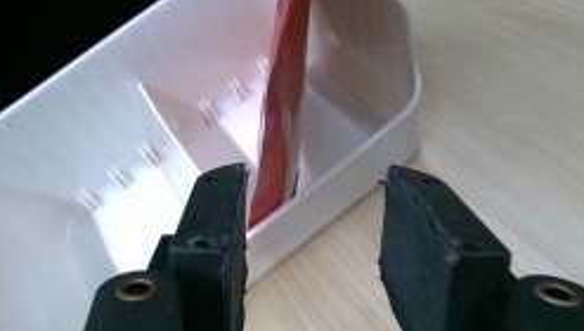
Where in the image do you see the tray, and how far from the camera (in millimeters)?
(57,169), 314 millimeters

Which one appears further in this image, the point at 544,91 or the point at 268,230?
the point at 544,91

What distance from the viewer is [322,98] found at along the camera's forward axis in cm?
34.0

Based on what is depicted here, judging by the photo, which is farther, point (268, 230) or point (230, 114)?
point (230, 114)

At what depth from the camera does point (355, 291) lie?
10.13 inches

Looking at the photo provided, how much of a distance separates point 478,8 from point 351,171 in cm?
17.0

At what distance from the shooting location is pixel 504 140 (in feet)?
0.925

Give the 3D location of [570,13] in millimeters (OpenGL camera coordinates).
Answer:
(168, 92, -319)

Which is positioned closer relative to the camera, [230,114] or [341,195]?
[341,195]

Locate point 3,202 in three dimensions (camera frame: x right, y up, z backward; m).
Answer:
(-0.170, -0.022, -0.292)

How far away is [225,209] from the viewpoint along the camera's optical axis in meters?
0.083

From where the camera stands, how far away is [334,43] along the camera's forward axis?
0.339 metres

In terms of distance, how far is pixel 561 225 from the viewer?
24.7cm

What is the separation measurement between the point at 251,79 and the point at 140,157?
9.3 centimetres

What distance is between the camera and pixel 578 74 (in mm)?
293

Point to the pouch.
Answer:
[292, 62]

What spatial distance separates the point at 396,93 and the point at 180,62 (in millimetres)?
132

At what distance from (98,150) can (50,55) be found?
79.0cm

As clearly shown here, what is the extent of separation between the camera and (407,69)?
0.869 feet
